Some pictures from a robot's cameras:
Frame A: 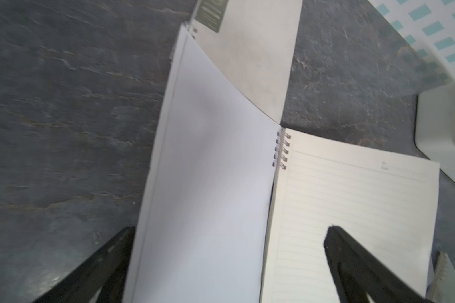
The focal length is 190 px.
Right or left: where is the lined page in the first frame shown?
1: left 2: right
2
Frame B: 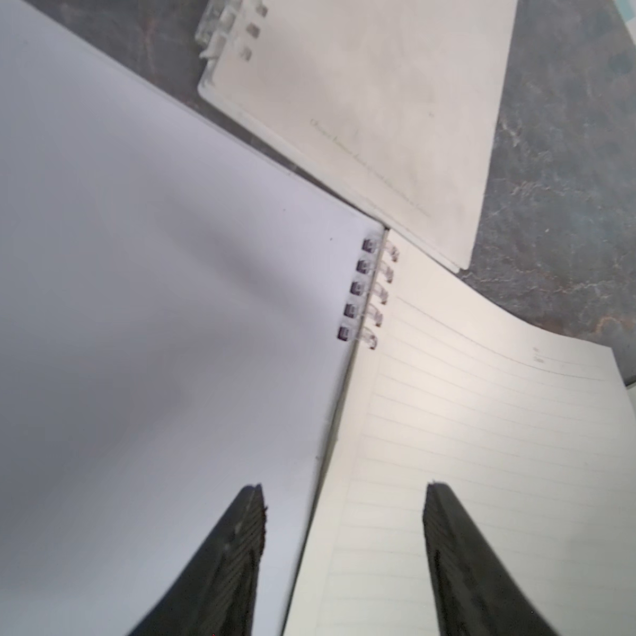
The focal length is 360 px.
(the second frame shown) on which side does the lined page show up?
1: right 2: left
1
